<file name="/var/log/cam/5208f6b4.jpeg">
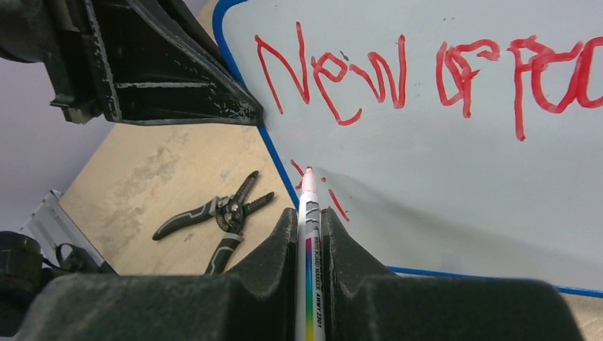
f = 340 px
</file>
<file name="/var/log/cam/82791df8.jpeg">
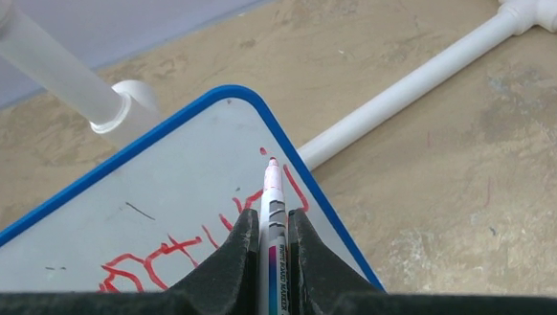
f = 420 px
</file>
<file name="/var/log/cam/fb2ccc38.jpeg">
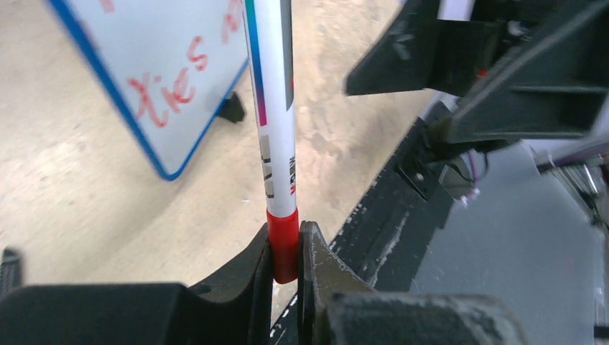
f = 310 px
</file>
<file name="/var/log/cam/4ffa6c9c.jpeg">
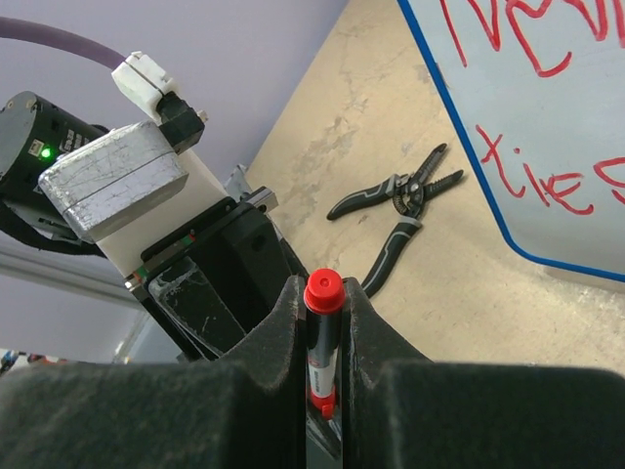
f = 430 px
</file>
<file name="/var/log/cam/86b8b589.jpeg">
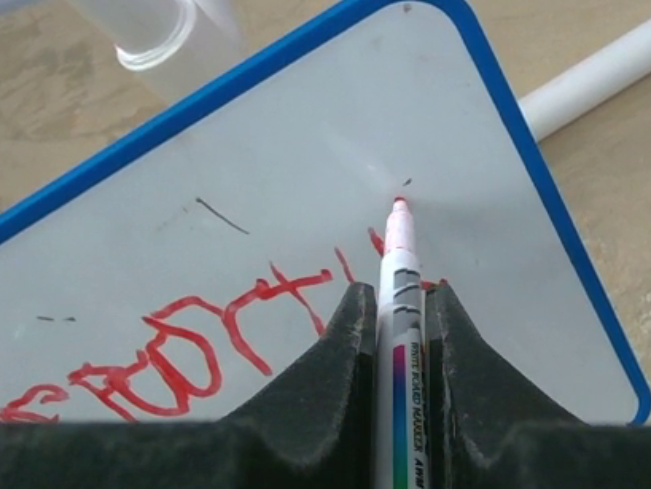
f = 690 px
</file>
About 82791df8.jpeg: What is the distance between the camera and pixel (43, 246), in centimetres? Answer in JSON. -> {"estimate_cm": 21.6}
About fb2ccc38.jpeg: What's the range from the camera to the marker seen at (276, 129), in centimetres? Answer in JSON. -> {"estimate_cm": 7.9}
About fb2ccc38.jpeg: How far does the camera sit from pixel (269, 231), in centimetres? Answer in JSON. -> {"estimate_cm": 10.6}
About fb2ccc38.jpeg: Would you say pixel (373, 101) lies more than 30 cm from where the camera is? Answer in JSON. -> {"estimate": true}
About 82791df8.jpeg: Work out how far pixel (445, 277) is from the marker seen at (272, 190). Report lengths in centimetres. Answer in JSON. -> {"estimate_cm": 21.6}
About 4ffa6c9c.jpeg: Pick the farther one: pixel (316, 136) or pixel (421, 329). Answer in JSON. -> {"estimate": "pixel (316, 136)"}
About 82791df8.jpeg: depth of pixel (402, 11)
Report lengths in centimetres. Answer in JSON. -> {"estimate_cm": 48.7}
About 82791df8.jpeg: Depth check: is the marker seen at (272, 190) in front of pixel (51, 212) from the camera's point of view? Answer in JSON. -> {"estimate": true}
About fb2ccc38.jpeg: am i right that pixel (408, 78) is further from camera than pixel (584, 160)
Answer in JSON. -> {"estimate": false}
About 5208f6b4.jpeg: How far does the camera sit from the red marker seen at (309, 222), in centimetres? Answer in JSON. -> {"estimate_cm": 14.7}
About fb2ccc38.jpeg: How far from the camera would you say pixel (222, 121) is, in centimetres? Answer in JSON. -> {"estimate_cm": 31.7}
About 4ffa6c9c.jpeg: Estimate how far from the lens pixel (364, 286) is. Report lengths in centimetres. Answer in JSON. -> {"estimate_cm": 40.3}
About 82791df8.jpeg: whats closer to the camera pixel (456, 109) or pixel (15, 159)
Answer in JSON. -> {"estimate": "pixel (456, 109)"}
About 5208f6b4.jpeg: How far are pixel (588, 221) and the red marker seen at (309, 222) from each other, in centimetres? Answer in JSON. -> {"estimate_cm": 14.3}
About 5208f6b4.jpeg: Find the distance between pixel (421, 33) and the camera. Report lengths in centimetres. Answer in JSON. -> {"estimate_cm": 14.3}
